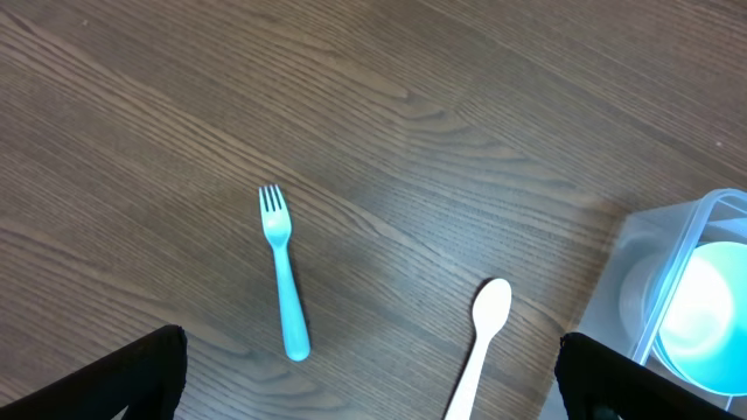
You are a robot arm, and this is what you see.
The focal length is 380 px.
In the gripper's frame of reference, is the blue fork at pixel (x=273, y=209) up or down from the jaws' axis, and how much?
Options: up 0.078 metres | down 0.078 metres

down 0.078 metres

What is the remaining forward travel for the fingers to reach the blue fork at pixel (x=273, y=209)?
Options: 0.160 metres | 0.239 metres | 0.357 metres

0.239 metres

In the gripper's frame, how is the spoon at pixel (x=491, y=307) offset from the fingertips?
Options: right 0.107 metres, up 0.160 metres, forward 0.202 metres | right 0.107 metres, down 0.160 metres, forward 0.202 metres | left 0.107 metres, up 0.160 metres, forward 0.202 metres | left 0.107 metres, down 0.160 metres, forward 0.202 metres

right 0.107 metres, down 0.160 metres, forward 0.202 metres

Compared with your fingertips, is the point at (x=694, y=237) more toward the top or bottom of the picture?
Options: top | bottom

top

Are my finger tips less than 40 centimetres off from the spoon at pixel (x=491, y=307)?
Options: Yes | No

Yes

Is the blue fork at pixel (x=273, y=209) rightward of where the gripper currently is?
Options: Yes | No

No

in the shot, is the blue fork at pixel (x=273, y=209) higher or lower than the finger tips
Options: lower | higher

higher

